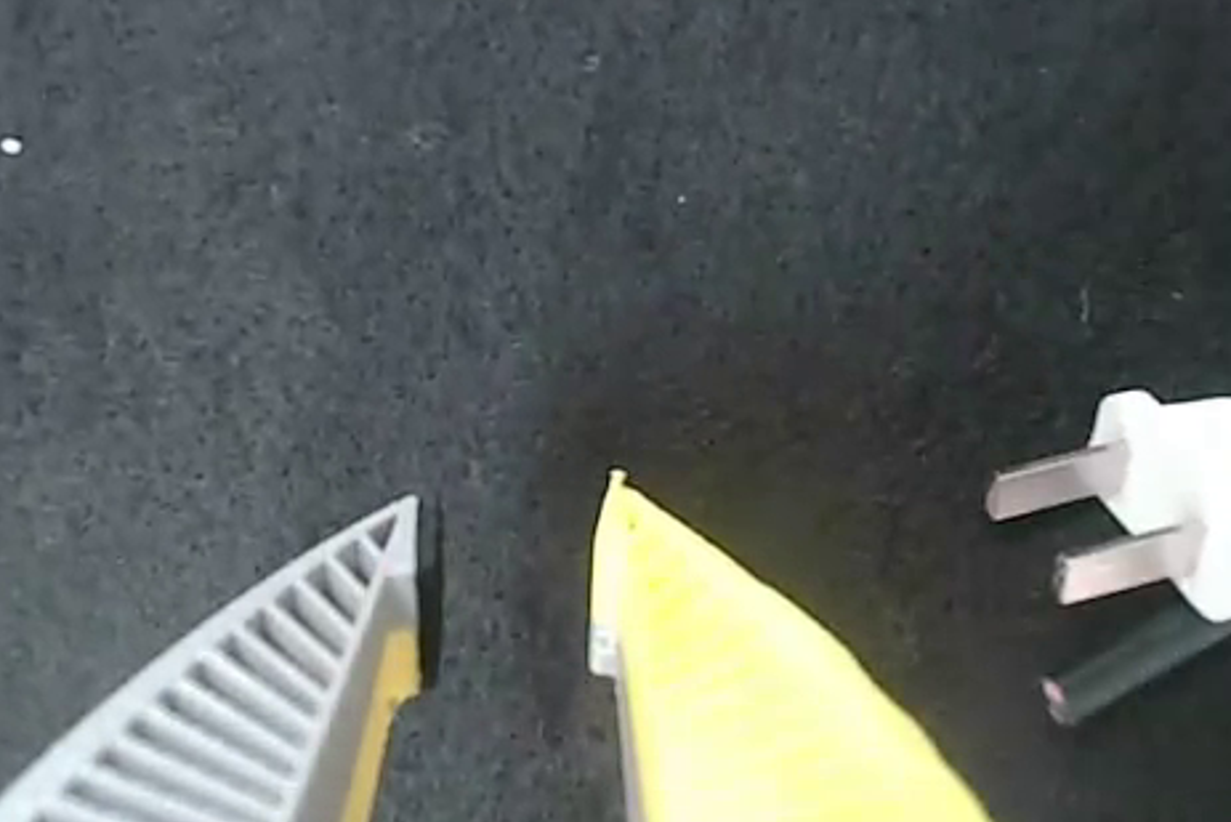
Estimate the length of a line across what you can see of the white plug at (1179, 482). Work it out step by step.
Real size ≈ 1.9 cm
Edges: (1176, 585), (1182, 404)
Apparent size = √((1182 − 1176)² + (585 − 404)²) = 181 px
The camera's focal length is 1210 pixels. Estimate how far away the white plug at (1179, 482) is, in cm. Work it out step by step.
Distance = focal length × real size / apparent size = 1210 × 1.9 / 181 = 12.7 cm
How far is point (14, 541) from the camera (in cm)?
15.0
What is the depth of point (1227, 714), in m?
0.138
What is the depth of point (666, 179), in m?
0.137
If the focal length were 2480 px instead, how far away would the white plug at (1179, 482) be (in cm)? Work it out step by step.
Distance = focal length × real size / apparent size = 2480 × 1.9 / 181 = 26.0 cm
